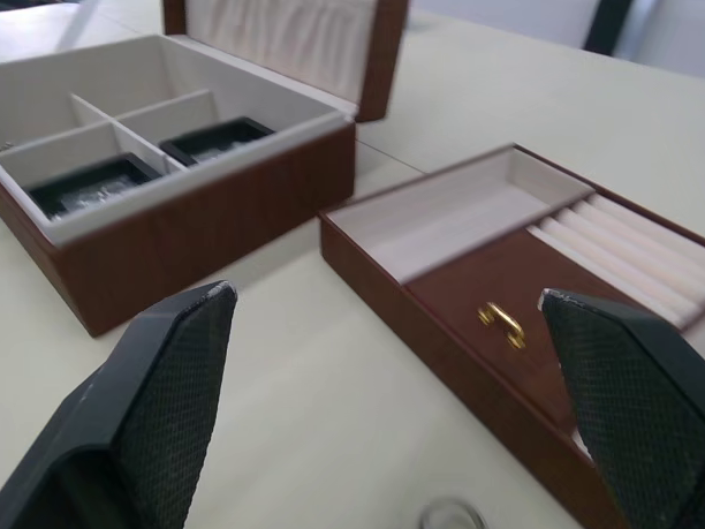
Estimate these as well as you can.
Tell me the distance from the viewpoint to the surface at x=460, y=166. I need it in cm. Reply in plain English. I'd say 27 cm.
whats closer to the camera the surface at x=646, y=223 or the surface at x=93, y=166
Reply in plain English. The surface at x=646, y=223 is nearer.
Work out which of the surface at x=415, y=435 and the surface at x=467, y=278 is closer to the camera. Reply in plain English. the surface at x=415, y=435
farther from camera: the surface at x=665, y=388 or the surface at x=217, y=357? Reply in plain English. The surface at x=217, y=357 is further.
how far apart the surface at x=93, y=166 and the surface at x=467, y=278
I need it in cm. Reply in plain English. Best guess: 23 cm.
